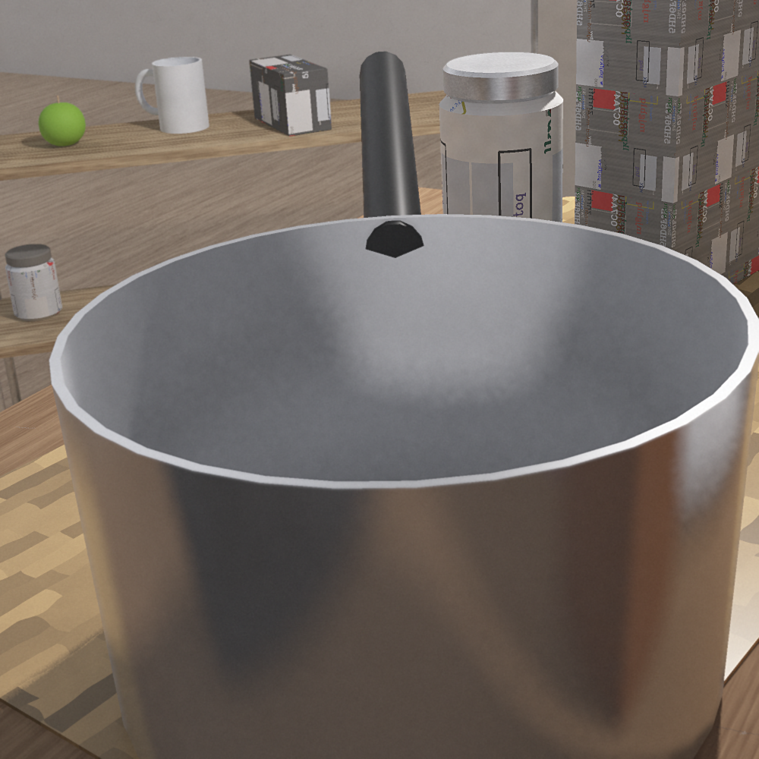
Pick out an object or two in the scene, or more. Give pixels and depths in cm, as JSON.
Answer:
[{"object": "pot", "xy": [423, 571], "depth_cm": 27.9}]

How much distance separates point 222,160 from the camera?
3519 mm

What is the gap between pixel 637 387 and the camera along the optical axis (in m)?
0.427

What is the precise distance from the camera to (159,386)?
0.422m

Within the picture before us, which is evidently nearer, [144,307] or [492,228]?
[144,307]

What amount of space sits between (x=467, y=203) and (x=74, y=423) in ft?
1.169

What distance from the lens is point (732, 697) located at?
0.378m

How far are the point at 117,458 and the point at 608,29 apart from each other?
40.5cm

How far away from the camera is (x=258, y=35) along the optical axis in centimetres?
426.9

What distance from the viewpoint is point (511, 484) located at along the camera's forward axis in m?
0.272

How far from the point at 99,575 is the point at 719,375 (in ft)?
0.630

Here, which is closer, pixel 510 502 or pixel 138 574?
pixel 510 502

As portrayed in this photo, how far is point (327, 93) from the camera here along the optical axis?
163.4 centimetres

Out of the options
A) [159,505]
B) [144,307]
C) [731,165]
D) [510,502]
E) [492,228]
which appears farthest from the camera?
[731,165]

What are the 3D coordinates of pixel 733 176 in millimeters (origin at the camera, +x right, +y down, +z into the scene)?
(187, -107, 655)

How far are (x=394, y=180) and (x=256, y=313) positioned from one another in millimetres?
78

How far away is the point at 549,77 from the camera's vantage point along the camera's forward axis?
613 mm

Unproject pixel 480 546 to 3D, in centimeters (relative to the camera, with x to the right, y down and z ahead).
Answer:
(2.3, 3.7, 27.8)
